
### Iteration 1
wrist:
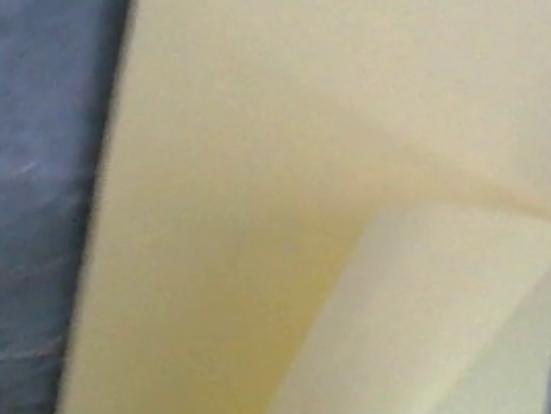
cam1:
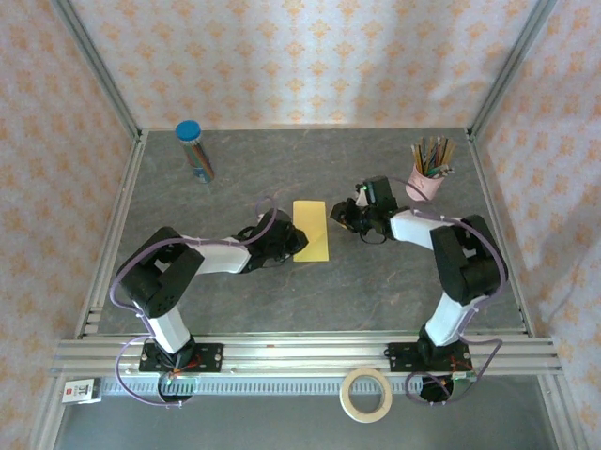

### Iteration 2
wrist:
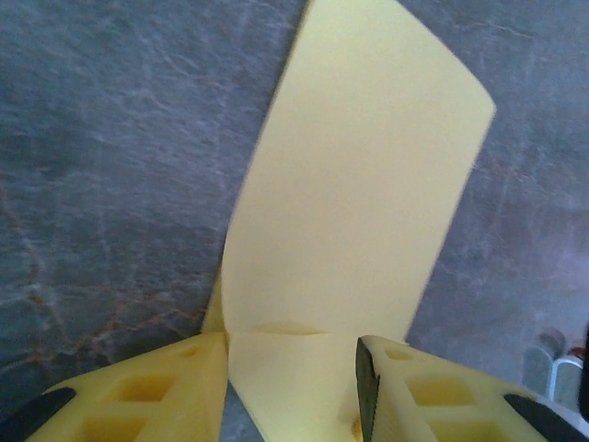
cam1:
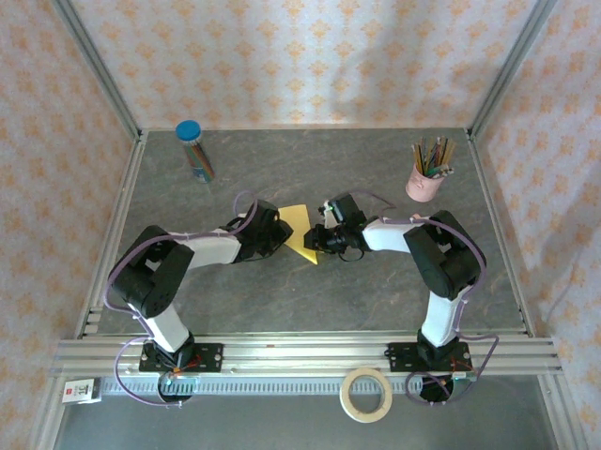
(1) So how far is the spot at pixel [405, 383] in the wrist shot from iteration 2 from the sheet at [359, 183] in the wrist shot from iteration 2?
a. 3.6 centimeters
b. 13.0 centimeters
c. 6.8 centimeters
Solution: c
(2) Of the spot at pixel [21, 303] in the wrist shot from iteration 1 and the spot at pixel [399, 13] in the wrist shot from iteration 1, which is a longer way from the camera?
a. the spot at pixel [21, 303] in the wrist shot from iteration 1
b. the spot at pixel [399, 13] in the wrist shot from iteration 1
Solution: b
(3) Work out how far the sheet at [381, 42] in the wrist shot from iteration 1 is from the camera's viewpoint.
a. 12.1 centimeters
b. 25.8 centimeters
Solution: a
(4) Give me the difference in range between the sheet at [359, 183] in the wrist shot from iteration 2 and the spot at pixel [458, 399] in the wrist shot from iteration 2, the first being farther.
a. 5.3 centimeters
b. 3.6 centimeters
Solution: a
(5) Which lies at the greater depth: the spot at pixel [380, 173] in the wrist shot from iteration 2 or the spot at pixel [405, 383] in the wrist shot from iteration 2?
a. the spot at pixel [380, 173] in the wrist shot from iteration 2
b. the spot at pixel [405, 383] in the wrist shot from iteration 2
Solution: a
